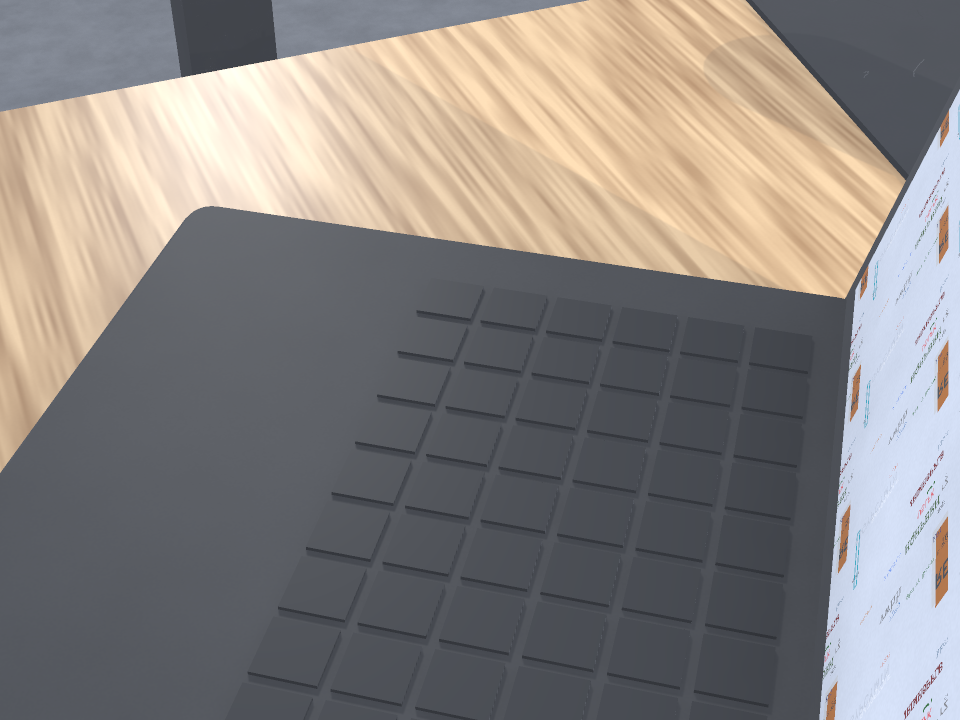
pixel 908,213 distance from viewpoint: 0.375 m
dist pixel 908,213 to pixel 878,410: 0.066 m
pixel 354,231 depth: 0.446 m
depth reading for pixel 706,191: 0.486 m
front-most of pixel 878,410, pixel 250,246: pixel 878,410
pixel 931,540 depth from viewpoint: 0.263 m
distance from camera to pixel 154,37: 2.368 m
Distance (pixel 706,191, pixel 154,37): 2.034 m
